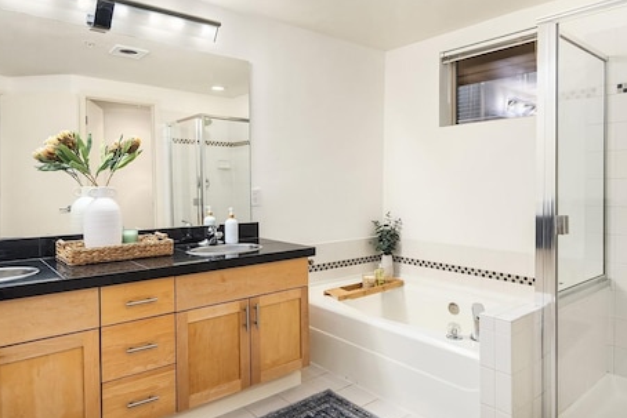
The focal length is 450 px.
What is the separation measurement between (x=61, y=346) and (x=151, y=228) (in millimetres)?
950

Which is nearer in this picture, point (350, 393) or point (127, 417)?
point (127, 417)

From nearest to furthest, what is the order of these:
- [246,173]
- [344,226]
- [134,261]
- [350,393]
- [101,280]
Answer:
[101,280]
[134,261]
[350,393]
[246,173]
[344,226]

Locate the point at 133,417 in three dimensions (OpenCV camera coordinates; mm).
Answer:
(-757, 877, 1821)

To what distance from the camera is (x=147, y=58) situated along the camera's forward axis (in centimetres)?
251

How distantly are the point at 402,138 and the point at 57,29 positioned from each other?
240cm

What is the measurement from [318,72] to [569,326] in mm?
2289

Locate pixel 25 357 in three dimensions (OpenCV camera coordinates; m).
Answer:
(-1.03, 0.53, 1.56)

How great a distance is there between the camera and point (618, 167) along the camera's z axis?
2.40m

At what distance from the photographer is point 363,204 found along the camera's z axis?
359cm

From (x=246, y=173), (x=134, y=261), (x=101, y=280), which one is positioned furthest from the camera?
(x=246, y=173)

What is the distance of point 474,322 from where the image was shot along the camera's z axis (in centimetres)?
274

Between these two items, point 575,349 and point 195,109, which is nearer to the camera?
point 575,349

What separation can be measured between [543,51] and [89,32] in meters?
2.18

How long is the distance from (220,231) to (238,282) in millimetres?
684

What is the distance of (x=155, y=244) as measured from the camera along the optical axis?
218 cm

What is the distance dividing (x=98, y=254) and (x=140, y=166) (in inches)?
24.7

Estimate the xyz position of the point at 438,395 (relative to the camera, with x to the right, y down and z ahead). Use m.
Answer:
(0.61, 0.91, 2.13)

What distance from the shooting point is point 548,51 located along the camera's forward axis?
1990mm

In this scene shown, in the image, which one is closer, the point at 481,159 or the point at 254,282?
the point at 254,282

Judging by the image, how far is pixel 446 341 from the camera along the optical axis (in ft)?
7.19

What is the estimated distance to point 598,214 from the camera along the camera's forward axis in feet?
7.69

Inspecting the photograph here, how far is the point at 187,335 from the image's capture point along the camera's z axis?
199cm
